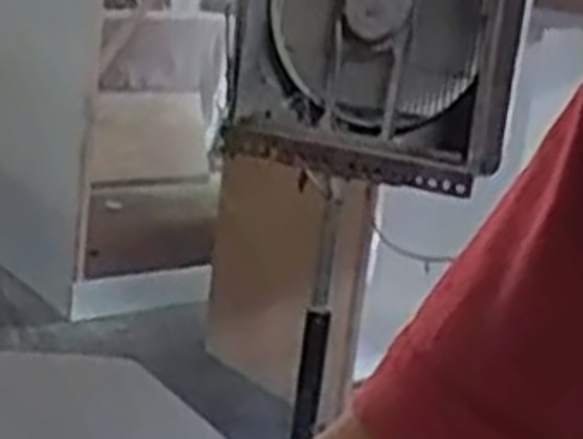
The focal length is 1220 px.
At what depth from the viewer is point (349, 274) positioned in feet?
7.584

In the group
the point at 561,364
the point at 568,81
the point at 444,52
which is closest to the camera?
the point at 561,364

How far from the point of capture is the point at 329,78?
163.6 centimetres

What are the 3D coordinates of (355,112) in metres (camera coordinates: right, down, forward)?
(0.087, -0.145, 1.656)

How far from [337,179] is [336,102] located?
0.106 meters

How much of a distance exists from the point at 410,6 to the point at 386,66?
86mm

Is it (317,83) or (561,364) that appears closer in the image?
(561,364)

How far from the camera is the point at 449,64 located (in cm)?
162.5

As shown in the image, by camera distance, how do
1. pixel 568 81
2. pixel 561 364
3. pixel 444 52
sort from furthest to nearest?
pixel 568 81 → pixel 444 52 → pixel 561 364

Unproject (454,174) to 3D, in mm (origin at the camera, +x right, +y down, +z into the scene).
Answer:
(208, -57, 1547)

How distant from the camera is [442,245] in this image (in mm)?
2694

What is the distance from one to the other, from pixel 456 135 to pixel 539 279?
1355 mm

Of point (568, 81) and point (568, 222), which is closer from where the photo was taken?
point (568, 222)

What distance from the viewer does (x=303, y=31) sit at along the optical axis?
5.611ft

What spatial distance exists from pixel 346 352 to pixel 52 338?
2.435ft

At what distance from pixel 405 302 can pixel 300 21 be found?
896mm

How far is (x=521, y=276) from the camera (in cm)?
24.3

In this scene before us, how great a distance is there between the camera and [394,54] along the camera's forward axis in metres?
1.611

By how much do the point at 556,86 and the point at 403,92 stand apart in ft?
3.555

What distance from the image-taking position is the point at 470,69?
5.341 feet

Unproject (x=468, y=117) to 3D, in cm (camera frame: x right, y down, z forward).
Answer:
(22.8, -13.0, 156.1)

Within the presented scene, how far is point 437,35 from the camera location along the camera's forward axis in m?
1.615

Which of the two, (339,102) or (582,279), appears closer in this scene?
(582,279)
